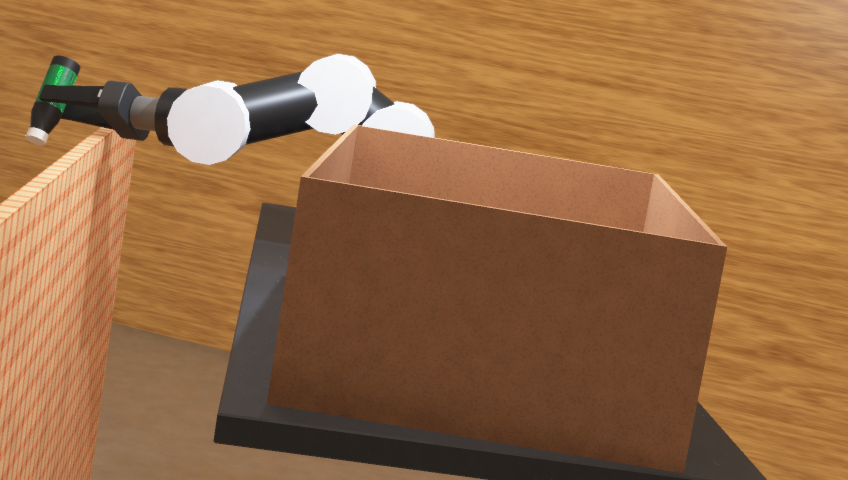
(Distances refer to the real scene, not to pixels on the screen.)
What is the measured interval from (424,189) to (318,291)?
59.9cm

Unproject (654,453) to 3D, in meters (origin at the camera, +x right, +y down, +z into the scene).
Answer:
(0.218, 0.202, 1.521)

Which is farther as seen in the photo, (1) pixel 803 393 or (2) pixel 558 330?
(1) pixel 803 393

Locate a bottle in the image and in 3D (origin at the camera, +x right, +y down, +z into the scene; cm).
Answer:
(51, 110), at (-53.4, -18.5, 230.7)

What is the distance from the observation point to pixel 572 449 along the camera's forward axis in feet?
4.997

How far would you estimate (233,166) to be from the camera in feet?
16.373

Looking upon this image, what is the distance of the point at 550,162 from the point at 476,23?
2662 millimetres

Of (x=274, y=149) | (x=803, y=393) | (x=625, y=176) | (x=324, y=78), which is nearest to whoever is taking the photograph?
(x=625, y=176)

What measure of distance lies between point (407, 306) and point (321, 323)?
83 mm

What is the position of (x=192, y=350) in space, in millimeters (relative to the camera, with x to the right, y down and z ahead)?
(-718, 343, 4995)

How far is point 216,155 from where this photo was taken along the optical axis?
2187 mm

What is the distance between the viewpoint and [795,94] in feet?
14.447

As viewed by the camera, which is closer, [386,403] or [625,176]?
[386,403]

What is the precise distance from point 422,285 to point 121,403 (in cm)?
294.5

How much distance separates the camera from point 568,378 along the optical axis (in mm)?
1513

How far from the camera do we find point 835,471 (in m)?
4.465

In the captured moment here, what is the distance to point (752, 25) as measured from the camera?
4.424 meters

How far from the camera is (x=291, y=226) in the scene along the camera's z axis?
2.574 meters
